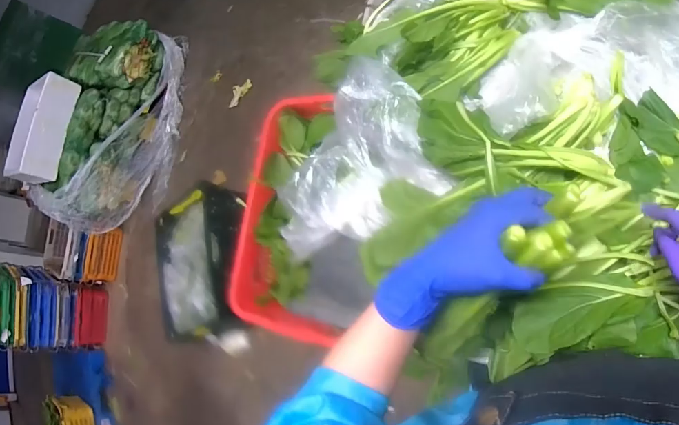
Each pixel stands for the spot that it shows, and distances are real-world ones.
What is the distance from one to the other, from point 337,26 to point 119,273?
2.073 m

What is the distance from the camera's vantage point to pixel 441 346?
40.5 cm

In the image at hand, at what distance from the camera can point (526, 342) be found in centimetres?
41.4

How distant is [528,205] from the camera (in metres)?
0.330

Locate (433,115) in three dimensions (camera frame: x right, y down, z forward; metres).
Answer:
(0.121, -0.132, 0.554)

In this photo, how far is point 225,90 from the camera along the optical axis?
7.102ft

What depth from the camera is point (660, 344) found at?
372 millimetres

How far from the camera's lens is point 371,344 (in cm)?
34.4

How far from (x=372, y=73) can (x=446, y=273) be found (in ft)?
1.335

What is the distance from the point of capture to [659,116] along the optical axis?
438 millimetres

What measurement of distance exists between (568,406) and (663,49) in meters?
0.509

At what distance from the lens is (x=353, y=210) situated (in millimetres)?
611

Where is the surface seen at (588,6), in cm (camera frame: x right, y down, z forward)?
(34.7, -33.4, 51.5)

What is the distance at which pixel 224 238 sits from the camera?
181.9 centimetres

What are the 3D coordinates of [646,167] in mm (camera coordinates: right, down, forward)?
(382, -71, 438)
